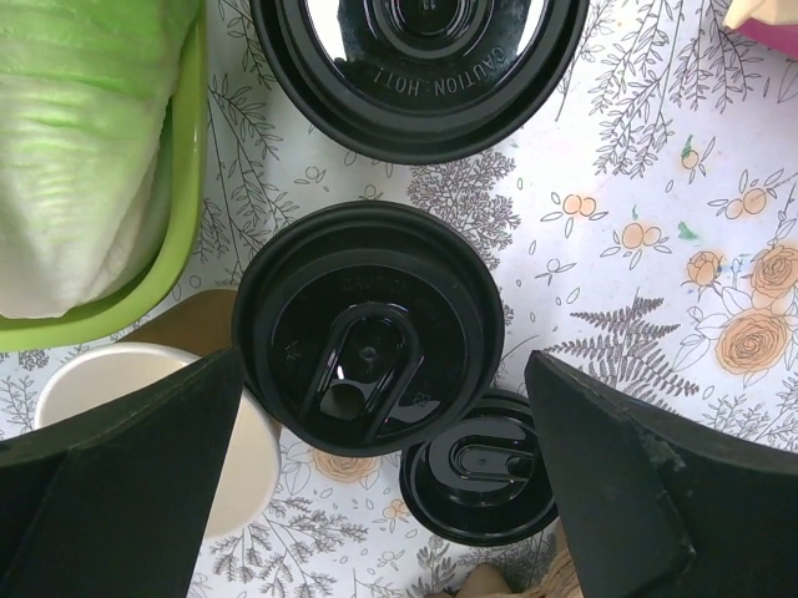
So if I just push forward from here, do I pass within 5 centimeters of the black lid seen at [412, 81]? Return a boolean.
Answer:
false
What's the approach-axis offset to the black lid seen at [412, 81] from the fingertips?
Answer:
I'd say 1.6 inches.
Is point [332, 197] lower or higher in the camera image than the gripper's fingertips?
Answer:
Point [332, 197] is higher in the camera image.
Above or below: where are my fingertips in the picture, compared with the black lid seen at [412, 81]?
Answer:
In the picture, the fingertips are below the black lid seen at [412, 81].
